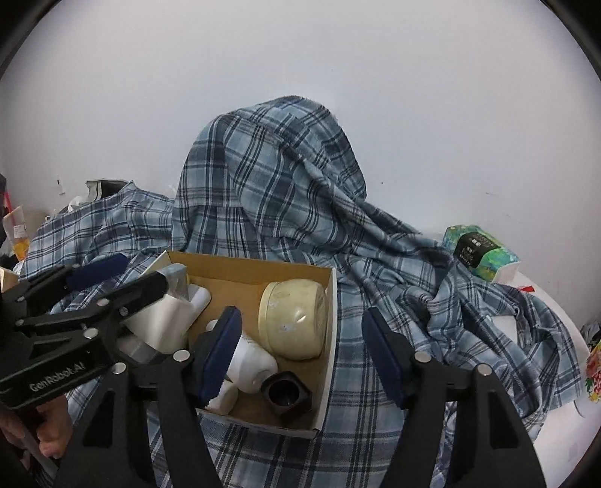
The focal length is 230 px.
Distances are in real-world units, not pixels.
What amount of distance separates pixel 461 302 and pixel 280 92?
1.375ft

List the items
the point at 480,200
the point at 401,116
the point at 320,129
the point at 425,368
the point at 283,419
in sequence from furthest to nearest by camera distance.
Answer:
the point at 480,200 > the point at 401,116 > the point at 320,129 > the point at 283,419 > the point at 425,368

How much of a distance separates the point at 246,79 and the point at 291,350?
16.65 inches

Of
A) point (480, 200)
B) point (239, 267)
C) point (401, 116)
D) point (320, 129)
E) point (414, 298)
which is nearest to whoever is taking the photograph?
point (414, 298)

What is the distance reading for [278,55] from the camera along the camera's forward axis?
11.45 inches

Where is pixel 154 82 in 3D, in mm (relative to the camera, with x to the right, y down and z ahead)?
(-313, -363, 321)

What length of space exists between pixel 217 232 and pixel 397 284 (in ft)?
0.83

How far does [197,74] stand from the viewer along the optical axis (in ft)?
1.04

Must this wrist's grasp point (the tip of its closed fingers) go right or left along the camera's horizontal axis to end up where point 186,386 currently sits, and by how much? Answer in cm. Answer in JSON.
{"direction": "left", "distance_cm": 3.7}

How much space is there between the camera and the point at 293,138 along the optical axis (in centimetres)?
24.4

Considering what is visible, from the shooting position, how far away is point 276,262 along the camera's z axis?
274 millimetres

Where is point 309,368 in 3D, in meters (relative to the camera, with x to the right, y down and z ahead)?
(0.009, 0.110, 0.197)

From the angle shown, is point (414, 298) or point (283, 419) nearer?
point (283, 419)

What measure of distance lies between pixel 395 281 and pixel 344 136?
0.658 ft

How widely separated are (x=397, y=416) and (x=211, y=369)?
0.552ft

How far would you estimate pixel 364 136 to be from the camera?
1.164 feet

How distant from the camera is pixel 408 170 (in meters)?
0.37

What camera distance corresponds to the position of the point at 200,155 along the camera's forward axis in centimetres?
25.9

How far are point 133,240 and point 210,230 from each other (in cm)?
17.6

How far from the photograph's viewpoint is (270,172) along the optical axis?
26.6 cm

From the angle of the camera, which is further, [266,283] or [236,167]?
[266,283]

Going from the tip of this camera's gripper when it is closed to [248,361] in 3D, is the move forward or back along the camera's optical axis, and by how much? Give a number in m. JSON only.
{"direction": "forward", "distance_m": 0.030}

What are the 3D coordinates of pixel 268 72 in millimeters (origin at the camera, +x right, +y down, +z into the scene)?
(-54, -311, 311)

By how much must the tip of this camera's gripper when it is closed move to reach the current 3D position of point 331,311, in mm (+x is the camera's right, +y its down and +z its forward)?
(30, 21, 86)

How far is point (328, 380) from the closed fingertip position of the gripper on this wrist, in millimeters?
66

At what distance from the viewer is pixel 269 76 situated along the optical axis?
1.036 ft

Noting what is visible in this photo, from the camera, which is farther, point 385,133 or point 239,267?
point 385,133
